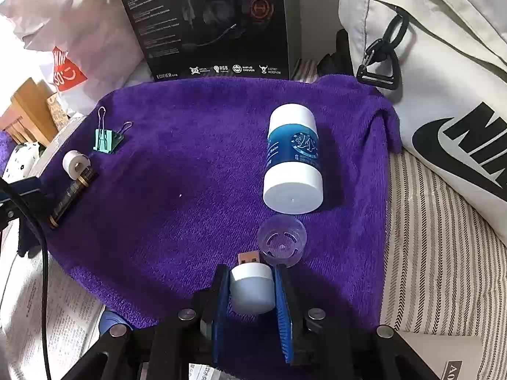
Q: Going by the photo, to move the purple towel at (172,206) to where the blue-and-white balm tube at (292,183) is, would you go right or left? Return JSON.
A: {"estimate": "right"}
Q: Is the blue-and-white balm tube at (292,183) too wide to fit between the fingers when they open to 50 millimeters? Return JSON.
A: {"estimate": false}
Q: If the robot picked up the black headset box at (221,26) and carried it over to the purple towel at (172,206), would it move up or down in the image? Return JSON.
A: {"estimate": "down"}
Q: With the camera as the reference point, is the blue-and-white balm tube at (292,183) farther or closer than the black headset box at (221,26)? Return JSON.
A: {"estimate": "closer"}
